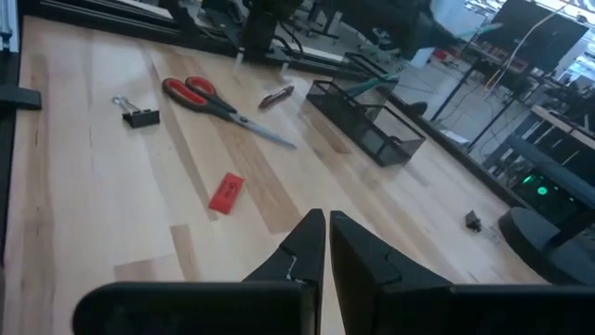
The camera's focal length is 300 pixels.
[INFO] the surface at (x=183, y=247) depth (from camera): 9.4 inches
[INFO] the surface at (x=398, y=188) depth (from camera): 18.1 inches
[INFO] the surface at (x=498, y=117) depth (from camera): 119.4 inches
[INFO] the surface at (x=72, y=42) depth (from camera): 15.5 inches
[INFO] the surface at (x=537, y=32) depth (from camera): 103.4 inches
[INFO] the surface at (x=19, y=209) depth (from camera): 8.3 inches
